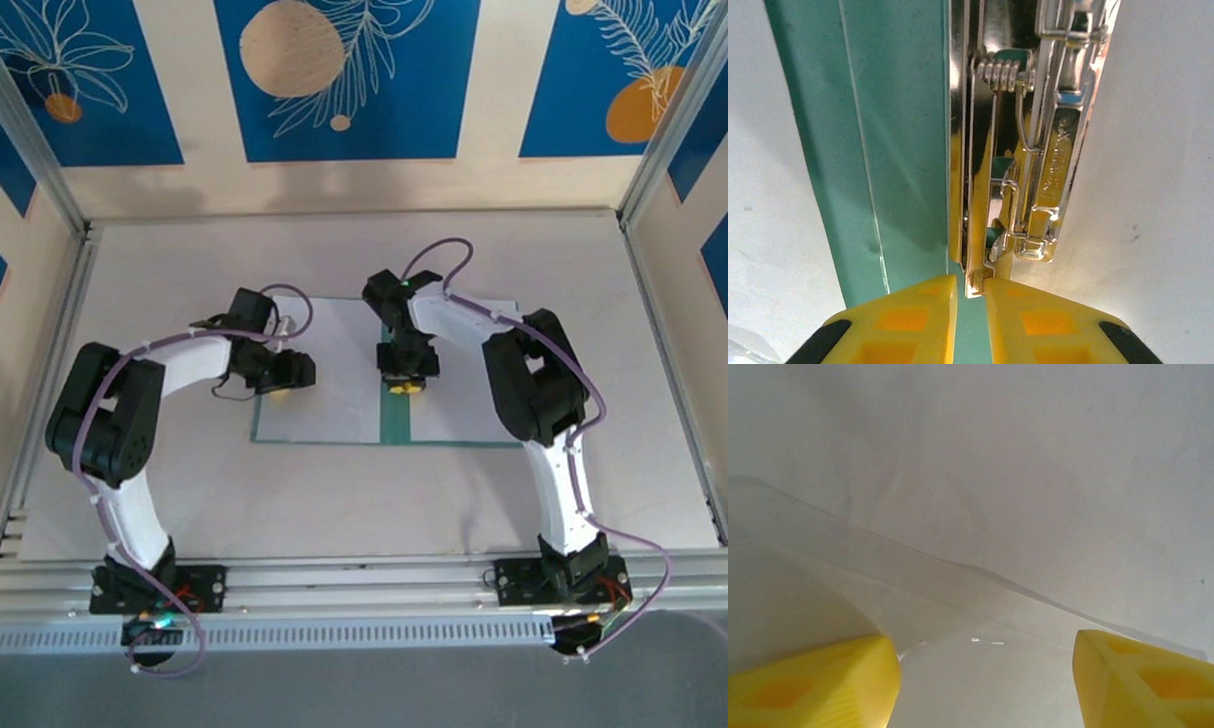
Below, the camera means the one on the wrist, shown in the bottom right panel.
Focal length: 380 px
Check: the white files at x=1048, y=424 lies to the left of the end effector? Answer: No
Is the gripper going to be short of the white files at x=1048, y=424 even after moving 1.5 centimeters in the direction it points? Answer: Yes
